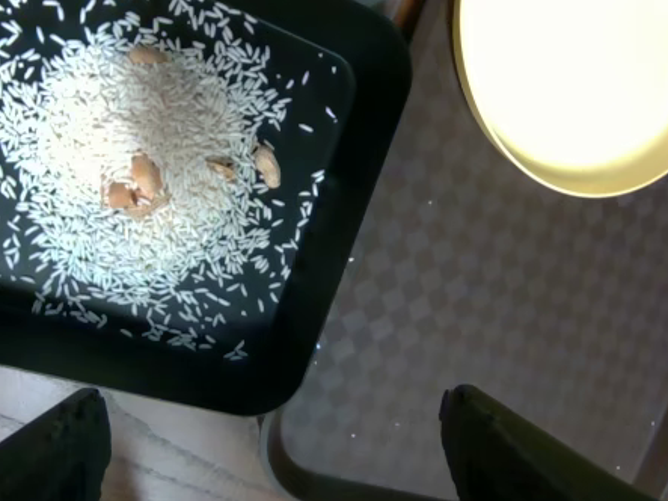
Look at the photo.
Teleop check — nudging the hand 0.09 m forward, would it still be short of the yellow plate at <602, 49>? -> yes
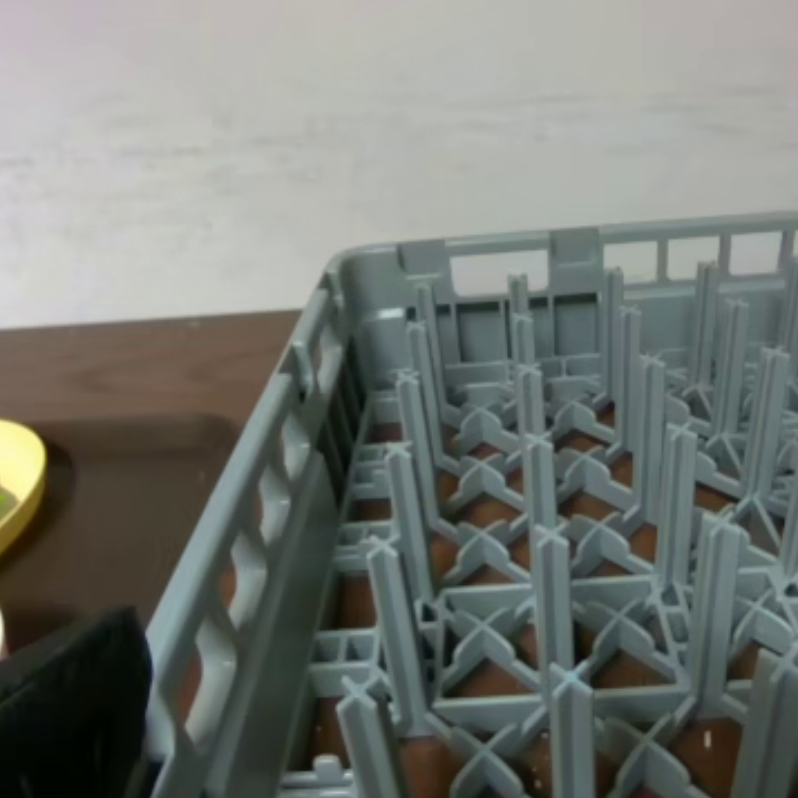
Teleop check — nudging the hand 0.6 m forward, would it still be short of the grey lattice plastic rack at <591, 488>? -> no
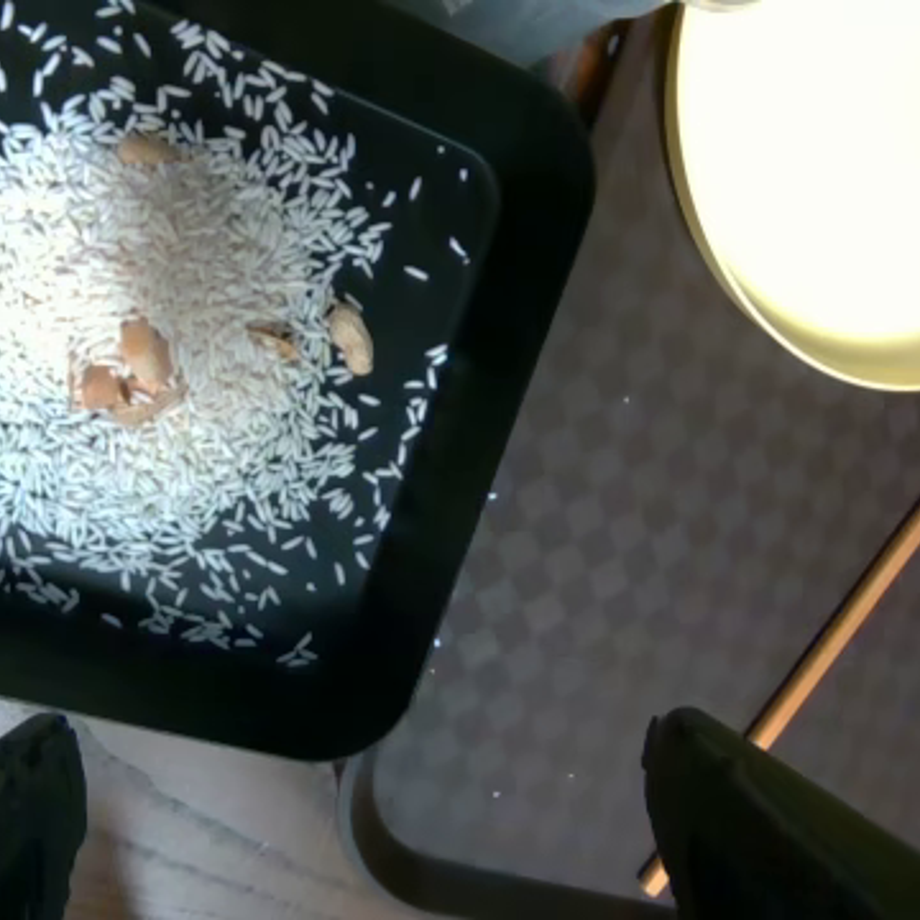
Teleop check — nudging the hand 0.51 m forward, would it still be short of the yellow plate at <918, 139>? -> no
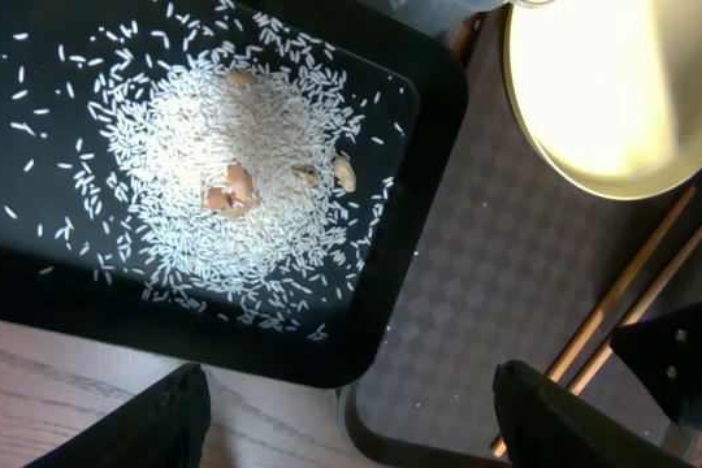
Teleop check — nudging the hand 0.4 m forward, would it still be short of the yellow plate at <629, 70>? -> no
